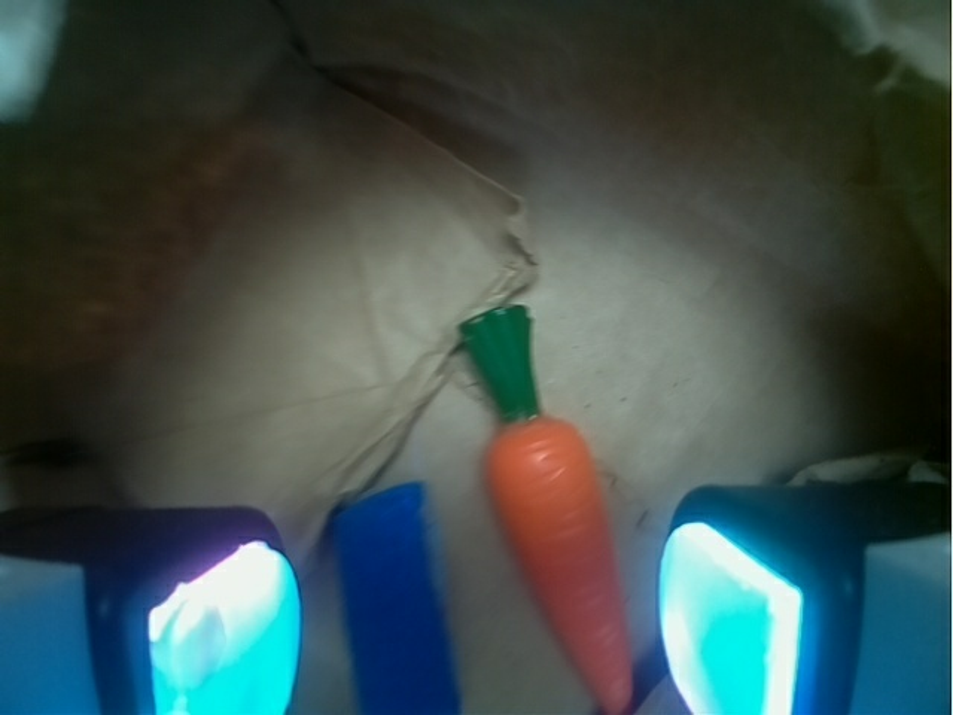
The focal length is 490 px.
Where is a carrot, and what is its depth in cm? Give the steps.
Pixel: (541, 469)
Edge pixels: (505, 530), (600, 496)
Span in the image = sqrt((600 - 505)^2 + (530 - 496)^2) = 101 px
Real span ≈ 2.8 cm
Distance = focal length * real span / span in the image = 490 * 2.8 / 101 = 13.6 cm
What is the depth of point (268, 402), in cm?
15.8
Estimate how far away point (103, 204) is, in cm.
13.4
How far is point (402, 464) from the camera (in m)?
0.154
